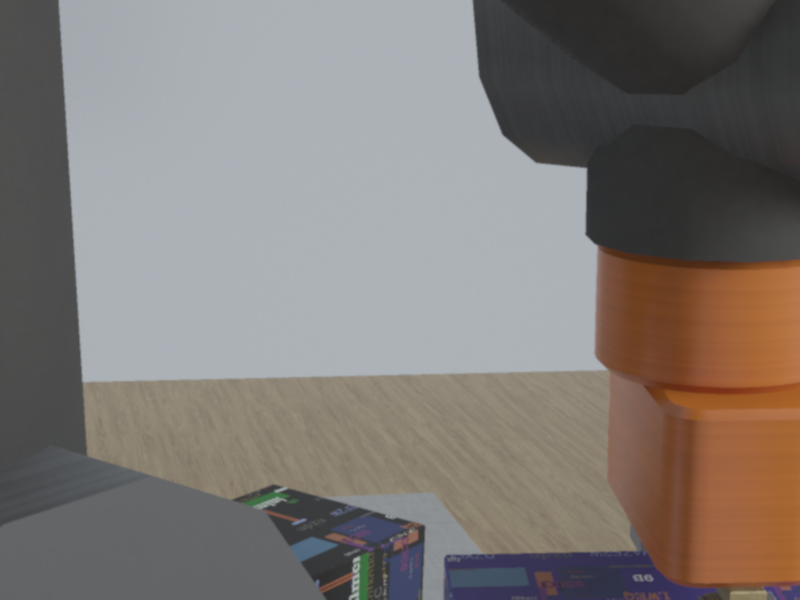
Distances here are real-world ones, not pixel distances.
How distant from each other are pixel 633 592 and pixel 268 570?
292 mm

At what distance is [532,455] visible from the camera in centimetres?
430.6

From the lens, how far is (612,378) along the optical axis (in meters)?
0.498

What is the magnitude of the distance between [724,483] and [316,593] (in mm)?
227

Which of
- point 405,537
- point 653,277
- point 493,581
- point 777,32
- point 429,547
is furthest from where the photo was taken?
point 429,547

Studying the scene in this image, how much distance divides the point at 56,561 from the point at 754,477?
28.2cm

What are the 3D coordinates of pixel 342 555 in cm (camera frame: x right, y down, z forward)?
(-2.6, 11.4, 65.6)

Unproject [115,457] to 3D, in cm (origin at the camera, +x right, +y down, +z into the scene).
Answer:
(-79.9, 44.2, 413.6)

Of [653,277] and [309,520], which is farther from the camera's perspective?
[309,520]

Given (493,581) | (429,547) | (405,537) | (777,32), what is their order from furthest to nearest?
(429,547) > (405,537) > (493,581) > (777,32)

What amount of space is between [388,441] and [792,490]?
3.994 metres

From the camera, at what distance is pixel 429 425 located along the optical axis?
4582 millimetres

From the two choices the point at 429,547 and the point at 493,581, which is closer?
the point at 493,581

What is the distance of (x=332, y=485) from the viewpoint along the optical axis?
3962mm

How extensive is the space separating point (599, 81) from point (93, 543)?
0.271m

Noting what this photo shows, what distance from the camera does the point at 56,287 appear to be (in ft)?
0.645

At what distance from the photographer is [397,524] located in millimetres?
699

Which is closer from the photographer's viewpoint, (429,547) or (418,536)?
(418,536)

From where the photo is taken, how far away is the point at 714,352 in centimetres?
42.5

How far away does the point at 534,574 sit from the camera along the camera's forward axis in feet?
1.597

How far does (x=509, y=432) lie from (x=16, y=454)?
438.4 cm

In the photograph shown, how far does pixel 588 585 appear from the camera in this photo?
480mm

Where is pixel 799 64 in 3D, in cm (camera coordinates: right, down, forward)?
(10.3, -6.1, 37.9)
